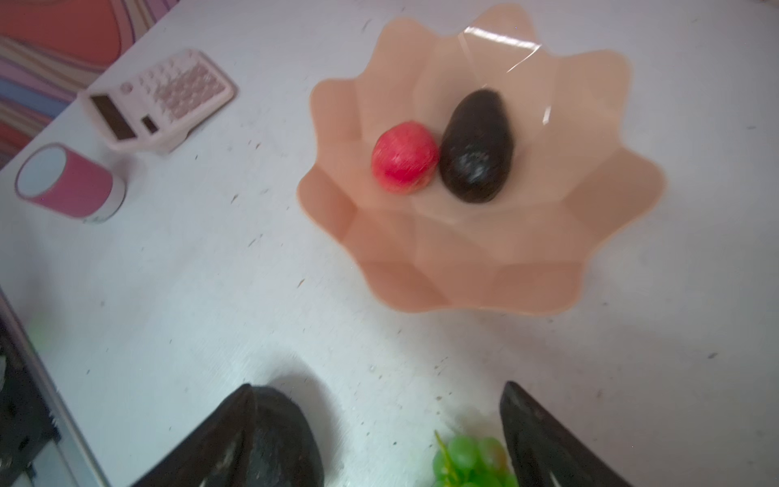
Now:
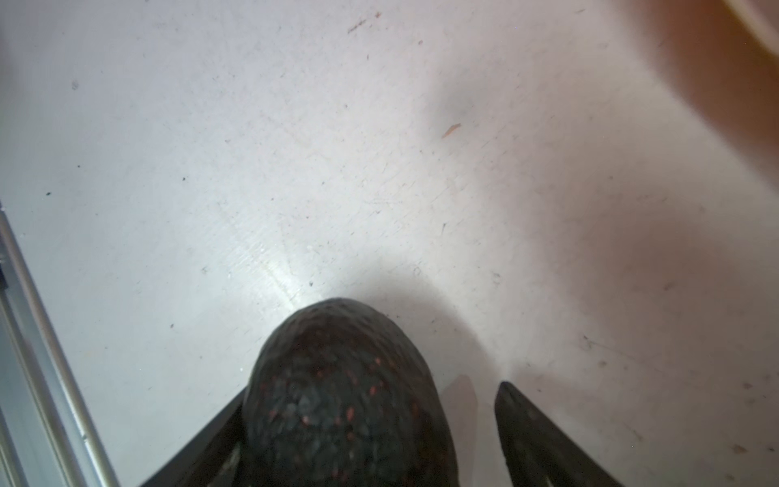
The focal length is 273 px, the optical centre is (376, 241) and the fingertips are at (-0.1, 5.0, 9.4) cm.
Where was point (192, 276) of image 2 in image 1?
[179, 396]
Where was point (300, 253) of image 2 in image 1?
[237, 364]
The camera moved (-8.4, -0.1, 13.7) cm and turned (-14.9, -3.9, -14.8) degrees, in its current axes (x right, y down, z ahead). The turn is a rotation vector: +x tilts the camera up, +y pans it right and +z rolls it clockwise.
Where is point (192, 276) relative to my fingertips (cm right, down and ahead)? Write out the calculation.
Same point in image 1: (179, 396)
Lens distortion: small, but non-square pixels can throw off triangulation
Depth ≈ 13.3 cm
Right of the camera = (x - centre x) * depth / focal length = (192 - 376) * 13.3 / 273 = -9.0 cm
Down from the camera = (y - centre y) * depth / focal length = (276 - 241) * 13.3 / 273 = 1.7 cm
From the fingertips = (right, down, depth) - fingertips = (-9.0, 1.7, 13.3) - (-0.1, 5.0, 9.4) = (-8.9, -3.3, 3.9) cm
Would the fingertips close on that exact spot? no
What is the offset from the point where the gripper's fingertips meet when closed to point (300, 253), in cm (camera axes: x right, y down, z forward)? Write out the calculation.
Same point in image 1: (237, 364)
Lens distortion: small
Without the rotation = (237, 364) rotated by (14.9, 3.9, 14.8) degrees = (252, 252)
Parallax in x = 252 - 300 = -48 px
Pixels from centre = 252 - 376 = -124 px
Depth = (focal length * move right - pixels from centre * move ahead) / parallax = (273 * (-8.4) - (-124) * 13.7) / (-48) = (-2293.2 - (-1698.8)) / (-48) = -594.4 / (-48) = 12.4 cm
Right of the camera = (x - centre x) * depth / focal length = (300 - 376) * 12.4 / 273 = -3.5 cm
Down from the camera = (y - centre y) * depth / focal length = (253 - 241) * 12.4 / 273 = 0.5 cm
From the fingertips = (right, down, depth) - fingertips = (-3.5, 0.5, 12.4) - (-0.1, 5.0, 9.4) = (-3.4, -4.5, 3.0) cm
Would the fingertips close on that exact spot? no
